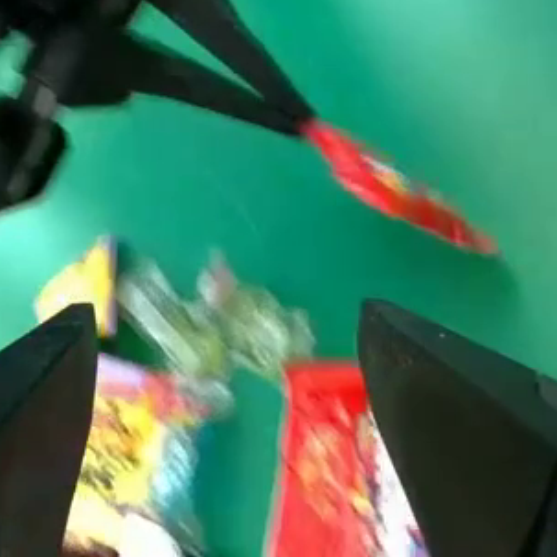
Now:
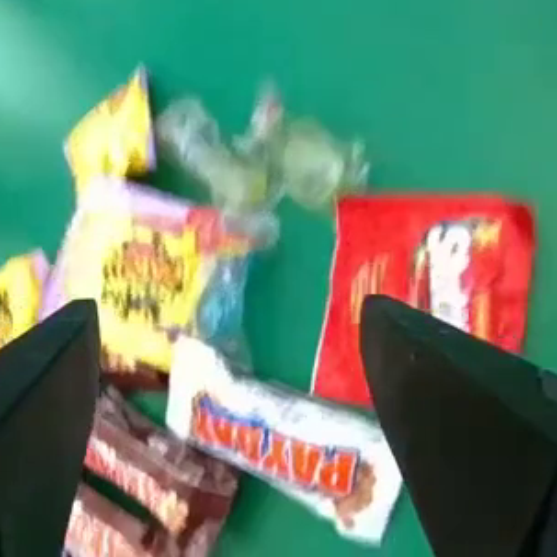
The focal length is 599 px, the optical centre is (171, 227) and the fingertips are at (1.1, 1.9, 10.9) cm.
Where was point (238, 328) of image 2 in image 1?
[189, 506]
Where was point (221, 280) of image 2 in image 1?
[173, 452]
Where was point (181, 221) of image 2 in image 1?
[136, 387]
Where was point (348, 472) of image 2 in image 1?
out of view
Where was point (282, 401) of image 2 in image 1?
out of view
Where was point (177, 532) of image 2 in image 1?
out of view
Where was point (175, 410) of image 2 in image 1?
out of view
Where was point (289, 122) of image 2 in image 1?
[238, 288]
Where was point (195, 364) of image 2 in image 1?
[145, 544]
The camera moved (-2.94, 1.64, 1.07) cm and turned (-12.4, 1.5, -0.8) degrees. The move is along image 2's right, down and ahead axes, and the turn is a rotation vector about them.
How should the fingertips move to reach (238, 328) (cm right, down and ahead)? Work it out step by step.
In image 1: (189, 506)
Lens distortion: small
Corrected for the turn = (189, 506) rotated by (12.4, -1.5, 0.8) degrees = (170, 361)
Disparity in x = 170 - 238 = -68 px
Pixels from centre = 170 - 171 = -1 px
Depth = (focal length * move right - pixels from centre * move ahead) / disparity = (599 * (-2.94) - (-1) * 1.07) / (-68) = (-1761.06 - (-1.07)) / (-68) = -1759.99 / (-68) = 25.9 cm
Right of the camera = (x - centre x) * depth / focal length = (238 - 171) * 25.9 / 599 = 2.9 cm
Down from the camera = (y - centre y) * depth / focal length = (328 - 227) * 25.9 / 599 = 4.4 cm
From the fingertips = (right, down, depth) - fingertips = (2.9, 4.4, 25.9) - (1.1, 1.9, 10.9) = (1.8, 2.5, 15.0) cm
Would the fingertips close on that exact spot? no
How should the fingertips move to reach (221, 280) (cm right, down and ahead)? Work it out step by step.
In image 1: (173, 452)
Lens distortion: small
Corrected for the turn = (173, 452) rotated by (12.4, -1.5, 0.8) degrees = (155, 313)
Disparity in x = 155 - 221 = -66 px
Pixels from centre = 155 - 171 = -16 px
Depth = (focal length * move right - pixels from centre * move ahead) / disparity = (599 * (-2.94) - (-16) * 1.07) / (-66) = (-1761.06 - (-17.12)) / (-66) = -1743.94 / (-66) = 26.4 cm
Right of the camera = (x - centre x) * depth / focal length = (221 - 171) * 26.4 / 599 = 2.2 cm
Down from the camera = (y - centre y) * depth / focal length = (280 - 227) * 26.4 / 599 = 2.3 cm
From the fingertips = (right, down, depth) - fingertips = (2.2, 2.3, 26.4) - (1.1, 1.9, 10.9) = (1.1, 0.4, 15.5) cm
Would the fingertips close on that exact spot? no
